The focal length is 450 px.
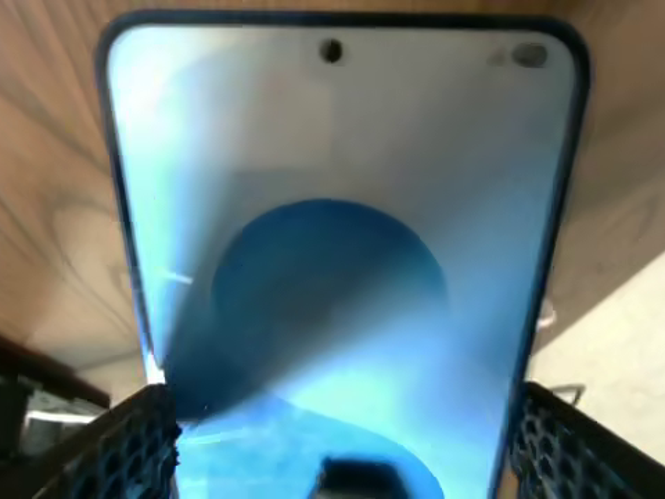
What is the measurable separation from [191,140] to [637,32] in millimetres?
272

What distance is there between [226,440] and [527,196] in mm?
74

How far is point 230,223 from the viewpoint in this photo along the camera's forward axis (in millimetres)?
73

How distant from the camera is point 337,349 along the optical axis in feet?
0.267

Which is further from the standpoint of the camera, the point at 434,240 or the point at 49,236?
the point at 49,236

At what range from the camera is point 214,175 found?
0.071m

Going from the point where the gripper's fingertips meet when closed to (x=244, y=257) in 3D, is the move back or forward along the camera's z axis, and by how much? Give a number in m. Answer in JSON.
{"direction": "back", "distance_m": 0.020}

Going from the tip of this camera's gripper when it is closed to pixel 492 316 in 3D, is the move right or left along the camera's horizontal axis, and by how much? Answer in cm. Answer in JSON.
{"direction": "right", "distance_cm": 2.8}

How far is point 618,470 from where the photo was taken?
0.062 meters

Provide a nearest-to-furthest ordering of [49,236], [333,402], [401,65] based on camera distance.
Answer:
[401,65] < [333,402] < [49,236]

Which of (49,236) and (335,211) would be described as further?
(49,236)

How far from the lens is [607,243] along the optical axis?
0.476 meters

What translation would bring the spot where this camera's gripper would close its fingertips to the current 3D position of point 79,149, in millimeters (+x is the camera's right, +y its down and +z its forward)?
(-137, -89, 149)

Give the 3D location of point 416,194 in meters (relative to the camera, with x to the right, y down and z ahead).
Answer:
(0.013, -0.009, 0.071)

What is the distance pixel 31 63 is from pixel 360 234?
0.664ft

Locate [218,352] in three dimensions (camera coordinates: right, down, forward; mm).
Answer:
(-21, 19, 83)

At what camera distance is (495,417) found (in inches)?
3.42

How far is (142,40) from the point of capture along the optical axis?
0.207 ft

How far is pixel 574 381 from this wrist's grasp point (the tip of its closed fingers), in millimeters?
828

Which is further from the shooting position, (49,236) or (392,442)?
(49,236)

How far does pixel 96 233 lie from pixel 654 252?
0.585 metres

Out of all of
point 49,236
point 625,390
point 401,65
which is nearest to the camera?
point 401,65

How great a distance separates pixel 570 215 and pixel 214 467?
15.87 inches

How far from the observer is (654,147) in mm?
336

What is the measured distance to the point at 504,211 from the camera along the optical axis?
2.82 inches

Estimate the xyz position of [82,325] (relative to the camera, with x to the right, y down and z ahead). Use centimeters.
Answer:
(-24.1, 7.3, 43.3)
